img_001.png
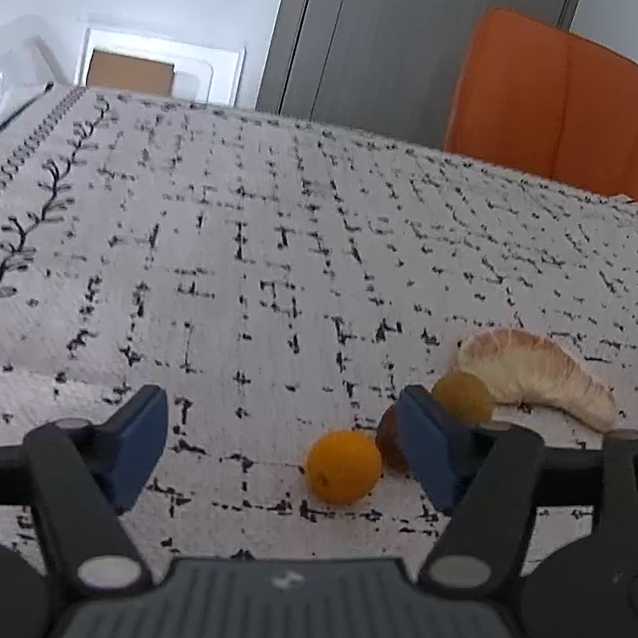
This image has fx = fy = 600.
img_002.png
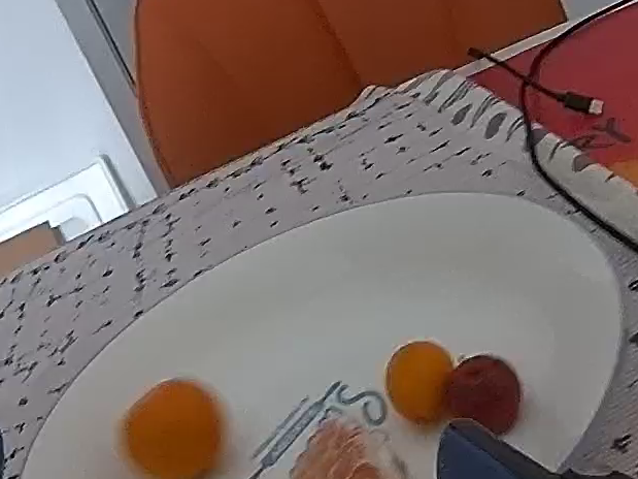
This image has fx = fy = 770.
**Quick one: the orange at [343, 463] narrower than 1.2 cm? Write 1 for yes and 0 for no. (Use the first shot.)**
0

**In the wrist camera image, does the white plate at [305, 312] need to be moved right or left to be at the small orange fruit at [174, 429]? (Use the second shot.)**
left

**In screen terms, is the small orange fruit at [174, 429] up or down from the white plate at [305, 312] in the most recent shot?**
down

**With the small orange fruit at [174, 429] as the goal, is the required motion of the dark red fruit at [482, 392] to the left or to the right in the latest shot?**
left

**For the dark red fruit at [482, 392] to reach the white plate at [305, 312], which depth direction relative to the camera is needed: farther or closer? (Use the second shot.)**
farther

